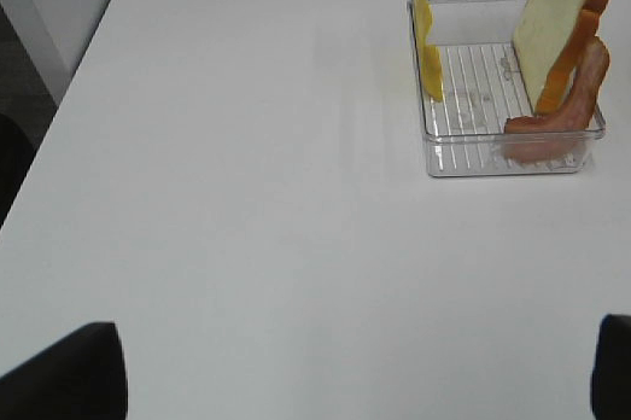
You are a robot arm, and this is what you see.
| the bread slice seen at (558,24) depth along approach from the fingertips | 397 millimeters |
| the bread slice seen at (558,24) left/right from fingers | 166 millimeters right |
| the bread slice seen at (558,24) offset above or below gripper aim (wrist camera) | 36 millimeters up |
